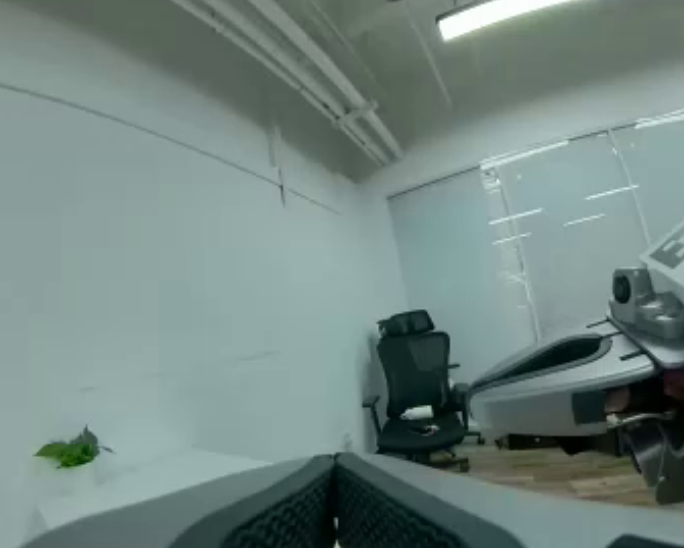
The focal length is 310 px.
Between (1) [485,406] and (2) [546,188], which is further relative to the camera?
(2) [546,188]

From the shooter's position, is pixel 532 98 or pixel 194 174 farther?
pixel 532 98

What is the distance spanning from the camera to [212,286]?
4.258 ft

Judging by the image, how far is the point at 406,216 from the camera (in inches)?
106.67

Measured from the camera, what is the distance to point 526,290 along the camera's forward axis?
223.7 centimetres

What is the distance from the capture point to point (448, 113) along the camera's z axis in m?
2.594

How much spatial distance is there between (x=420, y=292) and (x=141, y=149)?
222.8 cm

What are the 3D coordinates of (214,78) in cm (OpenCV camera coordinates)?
(-73.2, -117.8, 161.2)

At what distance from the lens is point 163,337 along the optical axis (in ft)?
3.414

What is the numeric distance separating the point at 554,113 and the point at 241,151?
2.480 m

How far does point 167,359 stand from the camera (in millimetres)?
1027

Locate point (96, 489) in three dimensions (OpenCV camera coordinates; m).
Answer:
(-0.717, 0.612, 0.609)

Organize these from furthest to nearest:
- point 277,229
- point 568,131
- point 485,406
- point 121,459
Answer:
point 568,131 → point 277,229 → point 121,459 → point 485,406

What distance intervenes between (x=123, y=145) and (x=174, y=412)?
42.79 inches

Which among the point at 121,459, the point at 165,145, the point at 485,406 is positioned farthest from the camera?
the point at 165,145

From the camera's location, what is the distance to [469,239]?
97.09 inches

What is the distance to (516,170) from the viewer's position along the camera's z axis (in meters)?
2.325

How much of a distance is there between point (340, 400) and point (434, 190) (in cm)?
189.2

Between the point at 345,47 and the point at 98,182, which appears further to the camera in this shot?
the point at 345,47

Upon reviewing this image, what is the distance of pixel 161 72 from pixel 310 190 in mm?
1199

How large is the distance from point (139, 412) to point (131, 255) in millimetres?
574

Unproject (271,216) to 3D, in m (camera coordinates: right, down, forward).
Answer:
(-0.405, -0.337, 1.764)

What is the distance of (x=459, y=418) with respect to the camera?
1.694 meters
